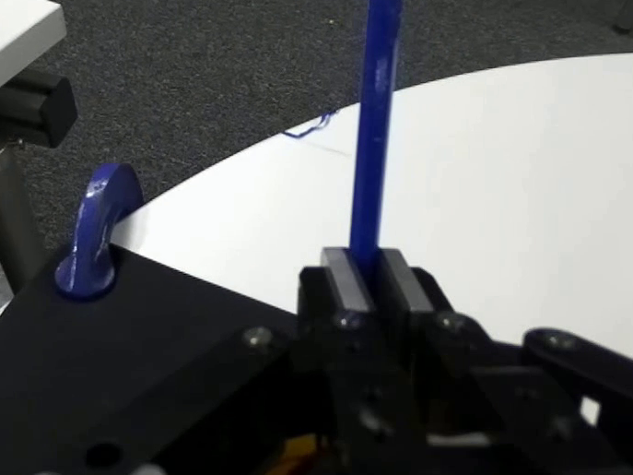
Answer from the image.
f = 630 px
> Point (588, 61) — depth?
48 centimeters
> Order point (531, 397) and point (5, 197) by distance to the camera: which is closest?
point (531, 397)
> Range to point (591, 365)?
12 centimeters
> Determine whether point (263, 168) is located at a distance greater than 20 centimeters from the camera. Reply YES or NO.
YES
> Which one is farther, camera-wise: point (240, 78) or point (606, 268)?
point (240, 78)
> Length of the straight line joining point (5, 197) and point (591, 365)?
44 centimeters
